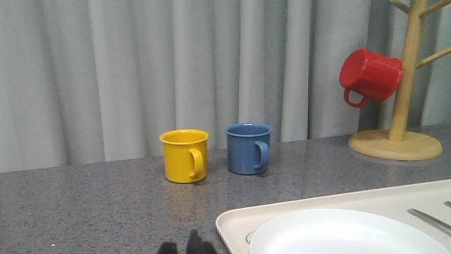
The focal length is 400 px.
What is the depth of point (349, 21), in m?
0.744
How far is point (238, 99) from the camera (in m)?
0.775
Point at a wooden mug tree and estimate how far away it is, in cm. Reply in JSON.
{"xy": [397, 144], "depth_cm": 72.7}
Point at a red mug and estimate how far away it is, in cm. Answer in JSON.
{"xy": [370, 73], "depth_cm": 66.0}
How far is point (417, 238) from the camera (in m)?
0.416
